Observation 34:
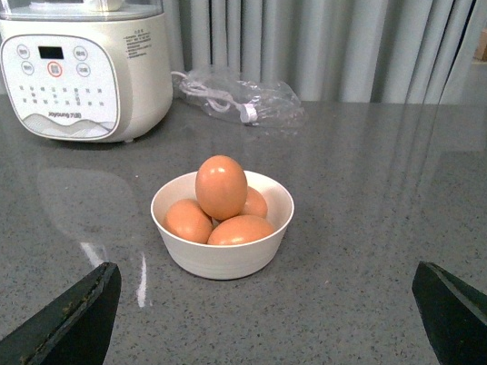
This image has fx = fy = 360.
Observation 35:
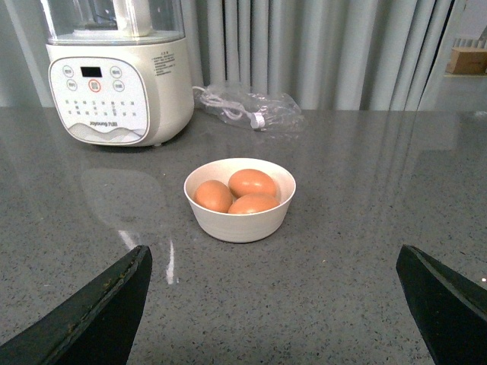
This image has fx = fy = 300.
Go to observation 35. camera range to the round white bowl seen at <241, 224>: 28.8cm
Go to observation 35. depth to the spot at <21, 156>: 50.4cm
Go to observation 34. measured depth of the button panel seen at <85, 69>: 43.5cm
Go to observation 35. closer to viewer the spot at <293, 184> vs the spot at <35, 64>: the spot at <293, 184>
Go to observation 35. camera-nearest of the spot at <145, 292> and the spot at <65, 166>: the spot at <145, 292>
